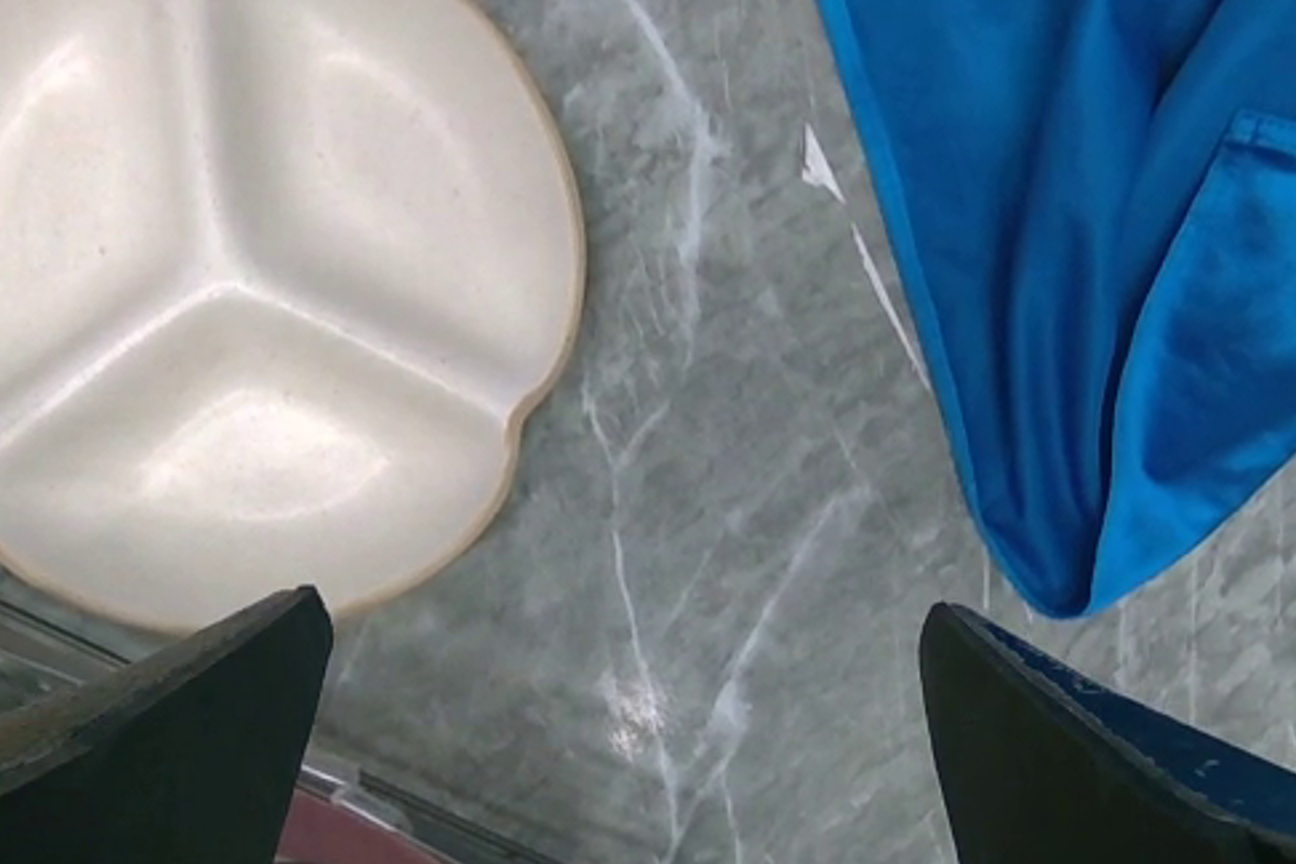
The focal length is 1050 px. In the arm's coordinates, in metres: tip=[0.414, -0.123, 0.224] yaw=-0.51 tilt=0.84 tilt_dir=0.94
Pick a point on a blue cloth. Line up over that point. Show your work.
Blue cloth: at (1158, 84)
Going straight down, the gripper lands at: (566, 516)
Error right in the image ≈ 0.180 m
Error up in the image ≈ 0.140 m
Image right, in the arm's axes = (cos(yaw), sin(yaw)) = (cos(-0.51), sin(-0.51)) = (0.873, -0.488)
Image up, in the arm's axes = (-sin(yaw), cos(yaw)) = (0.488, 0.873)
Move = error right × image right + error up × image up = 0.180 × (0.873, -0.488) + 0.140 × (0.488, 0.873) = (0.225, 0.034) m
Goal = tip + move = (0.414, -0.123) + (0.225, 0.034) = (0.639, -0.089) m
Distance to move = √(0.225² + 0.034²) = 0.228 m
Lined up before moving (within 0.02 m)? 0.228 ≥ 0.02, so no
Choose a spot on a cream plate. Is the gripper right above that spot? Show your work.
Cream plate: at (198, 222)
Going straight down, the gripper lands at: (566, 516)
Error right in the image ≈ -0.108 m
Error up in the image ≈ 0.087 m
Image right, in the arm's axes = (cos(yaw), sin(yaw)) = (cos(-0.51), sin(-0.51)) = (0.873, -0.488)
Image up, in the arm's axes = (-sin(yaw), cos(yaw)) = (0.488, 0.873)
Move = error right × image right + error up × image up = -0.108 × (0.873, -0.488) + 0.087 × (0.488, 0.873) = (-0.052, 0.129) m
Goal = tip + move = (0.414, -0.123) + (-0.052, 0.129) = (0.362, 0.006) m
Distance to move = √((-0.052)² + 0.129²) = 0.139 m
Lined up (within 0.02 m)? 0.139 ≥ 0.02, so no
